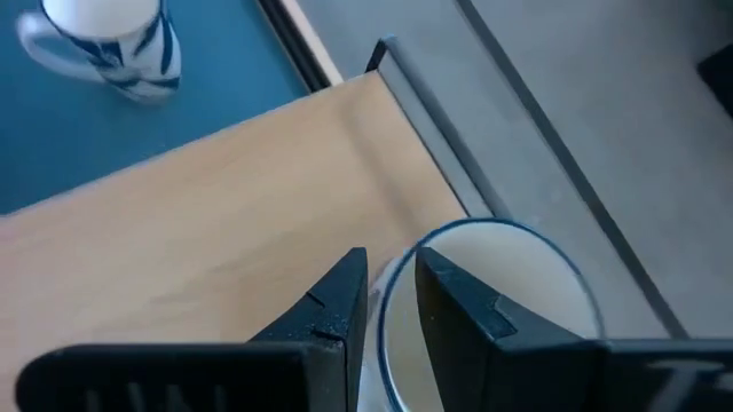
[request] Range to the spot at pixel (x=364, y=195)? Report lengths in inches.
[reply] 10.0in
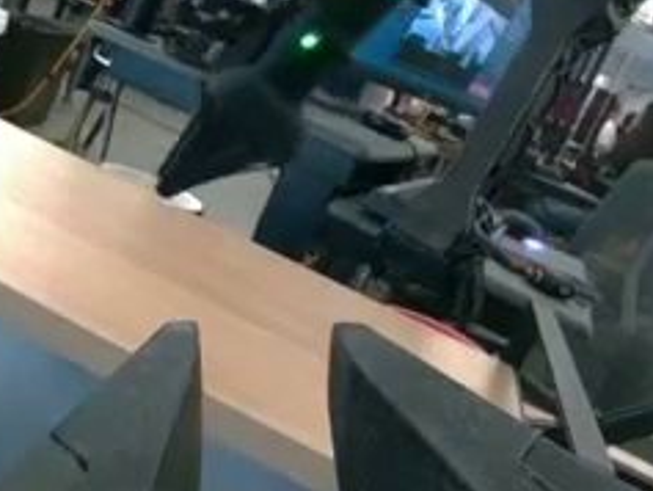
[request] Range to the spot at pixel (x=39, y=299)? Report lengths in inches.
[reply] 10.6in
